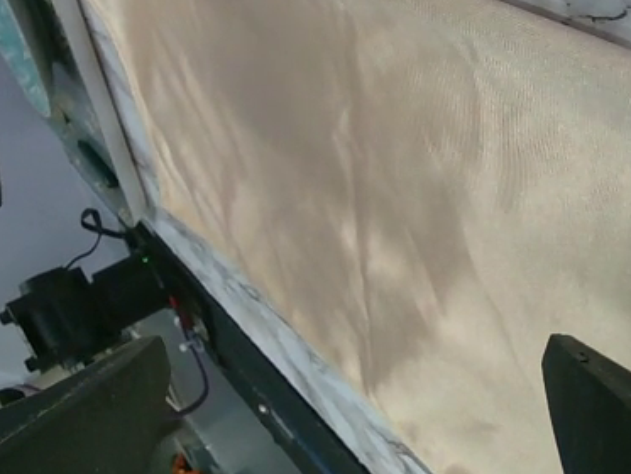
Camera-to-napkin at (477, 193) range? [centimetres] 20.2 cm
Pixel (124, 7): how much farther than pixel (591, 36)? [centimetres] 27.0 cm
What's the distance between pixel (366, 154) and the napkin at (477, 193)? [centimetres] 5.9 cm
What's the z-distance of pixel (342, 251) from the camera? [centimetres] 30.7 cm
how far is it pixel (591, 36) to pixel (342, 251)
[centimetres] 17.9 cm
